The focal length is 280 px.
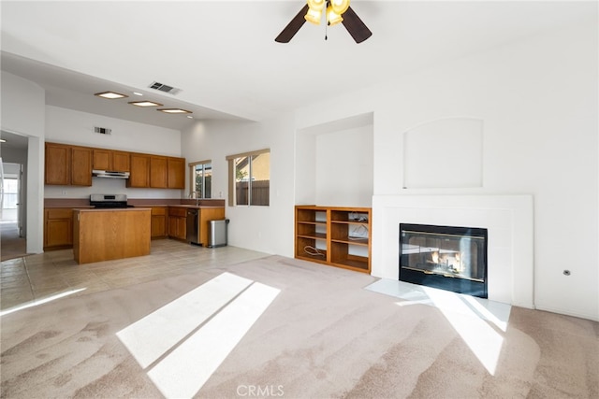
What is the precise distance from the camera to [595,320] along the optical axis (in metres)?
2.55

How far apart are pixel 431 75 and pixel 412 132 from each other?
725 mm

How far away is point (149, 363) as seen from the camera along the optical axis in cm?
185

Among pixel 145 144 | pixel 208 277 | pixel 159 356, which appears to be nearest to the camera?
pixel 159 356

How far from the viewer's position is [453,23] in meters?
2.68

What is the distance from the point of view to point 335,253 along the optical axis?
4.70 meters

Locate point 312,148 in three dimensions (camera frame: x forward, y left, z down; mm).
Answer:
(5504, -252, -1025)

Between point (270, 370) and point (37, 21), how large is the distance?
12.4ft

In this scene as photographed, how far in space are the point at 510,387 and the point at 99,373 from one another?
2510mm

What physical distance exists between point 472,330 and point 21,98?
7.35 meters

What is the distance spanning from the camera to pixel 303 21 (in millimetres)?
2318

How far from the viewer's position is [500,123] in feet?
10.0

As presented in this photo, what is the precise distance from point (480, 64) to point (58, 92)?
282 inches

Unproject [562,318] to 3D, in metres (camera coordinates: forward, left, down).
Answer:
(2.60, -2.47, 1.12)

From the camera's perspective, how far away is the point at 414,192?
368 cm

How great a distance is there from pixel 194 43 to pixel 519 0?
3111mm

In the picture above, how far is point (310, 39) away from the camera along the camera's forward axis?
9.71 ft

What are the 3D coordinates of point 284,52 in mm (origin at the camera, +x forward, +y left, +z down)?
(3234, 170, -1719)

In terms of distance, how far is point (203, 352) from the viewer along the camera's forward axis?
1.98 m

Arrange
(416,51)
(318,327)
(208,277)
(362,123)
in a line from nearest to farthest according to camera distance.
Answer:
(318,327)
(416,51)
(208,277)
(362,123)

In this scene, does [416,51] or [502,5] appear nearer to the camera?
[502,5]

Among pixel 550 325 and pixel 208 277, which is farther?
pixel 208 277

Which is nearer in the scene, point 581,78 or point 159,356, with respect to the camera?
point 159,356
